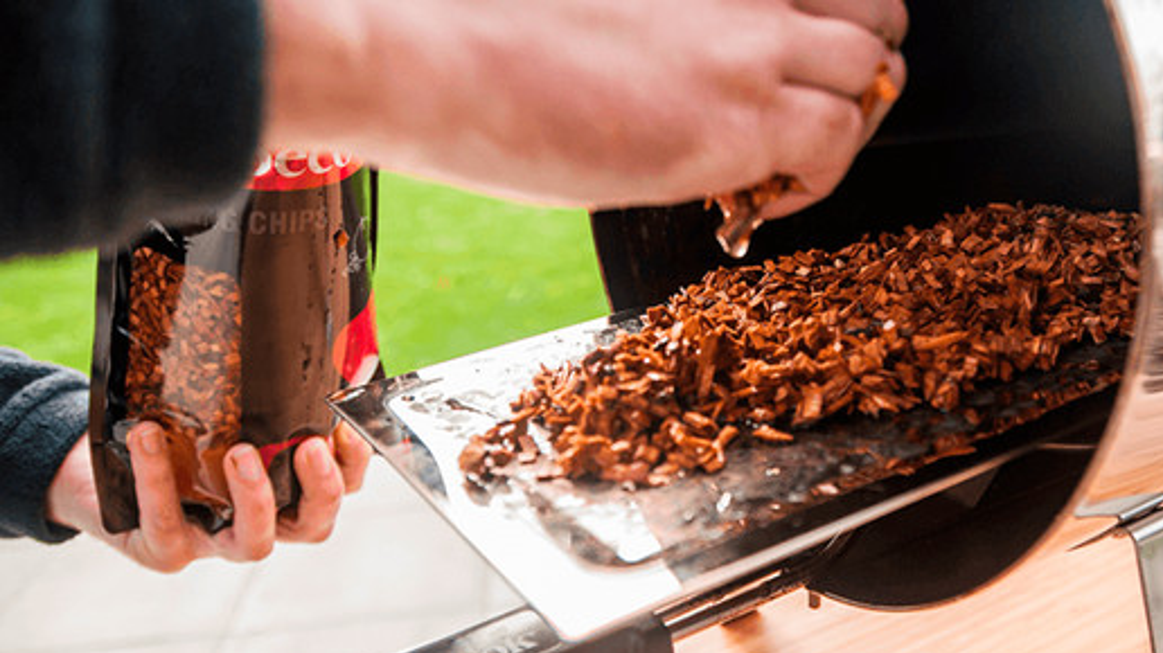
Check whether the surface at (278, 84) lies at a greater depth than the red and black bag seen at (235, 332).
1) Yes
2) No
2
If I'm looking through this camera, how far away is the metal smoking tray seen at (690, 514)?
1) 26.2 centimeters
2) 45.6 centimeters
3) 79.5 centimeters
2
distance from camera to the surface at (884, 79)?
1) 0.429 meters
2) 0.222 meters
1
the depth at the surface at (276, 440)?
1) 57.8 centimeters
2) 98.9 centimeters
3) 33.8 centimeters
1
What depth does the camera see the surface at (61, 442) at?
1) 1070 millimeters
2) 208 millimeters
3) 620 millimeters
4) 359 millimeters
3
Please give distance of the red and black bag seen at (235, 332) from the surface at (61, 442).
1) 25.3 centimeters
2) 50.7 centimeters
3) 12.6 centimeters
3
